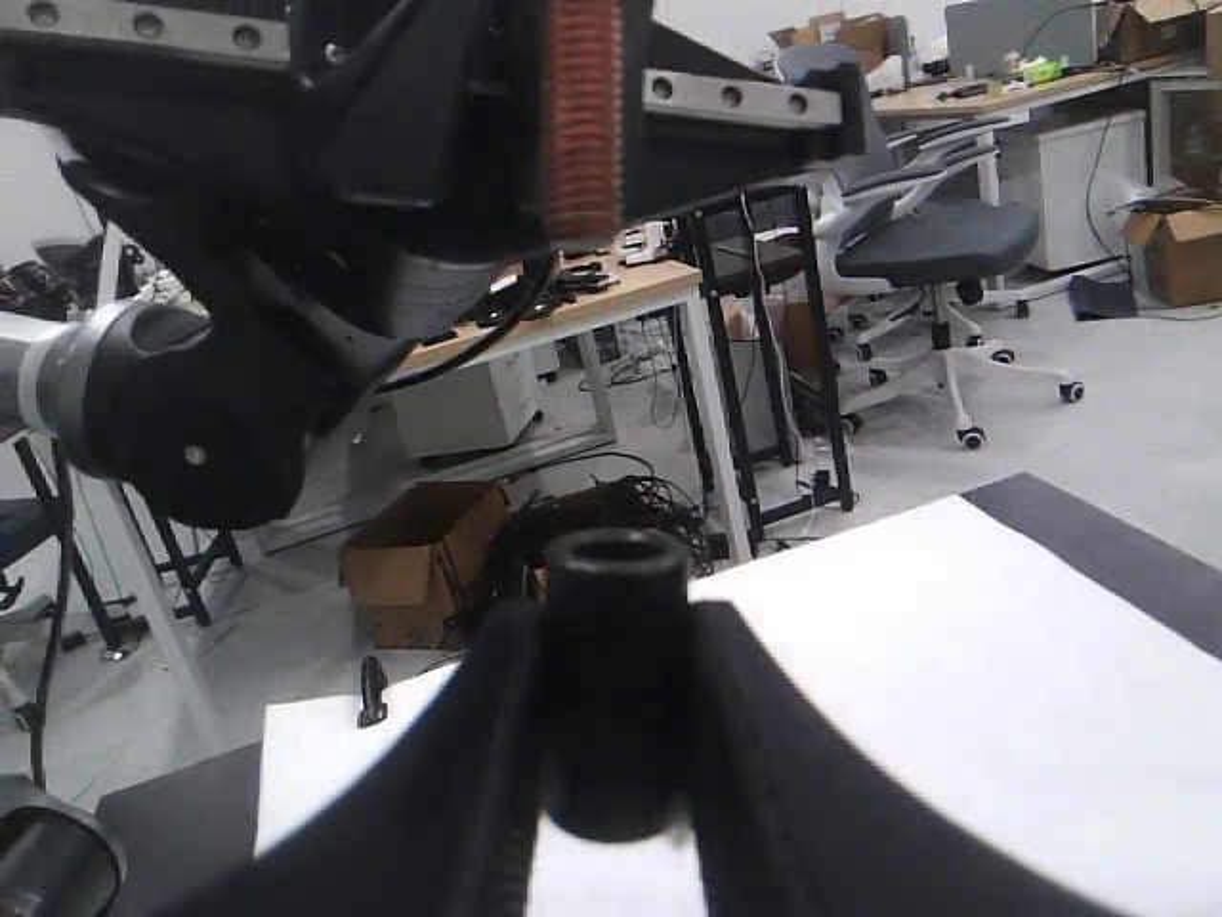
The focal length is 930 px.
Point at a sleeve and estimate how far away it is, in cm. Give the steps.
Location: (617, 736)
Opposite edges: (615, 530), (615, 843)
Span in pixels = 843 - 530 = 313 px
Actual span: about 3.5 cm
Distance from the camera = focal length * actual span / span in pixels = 930 * 3.5 / 313 = 10.4 cm
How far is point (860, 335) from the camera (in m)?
3.332
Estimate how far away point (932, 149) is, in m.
2.900
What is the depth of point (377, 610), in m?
2.205
